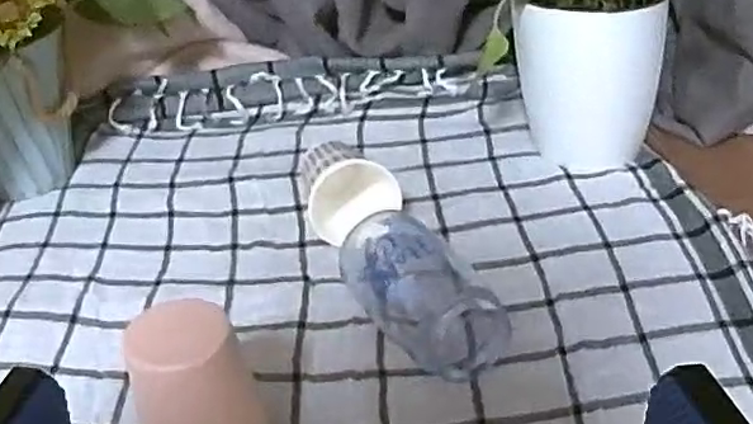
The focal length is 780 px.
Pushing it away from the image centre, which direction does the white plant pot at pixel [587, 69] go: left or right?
right
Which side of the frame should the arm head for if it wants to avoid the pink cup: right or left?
right
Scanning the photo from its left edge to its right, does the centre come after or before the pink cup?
after
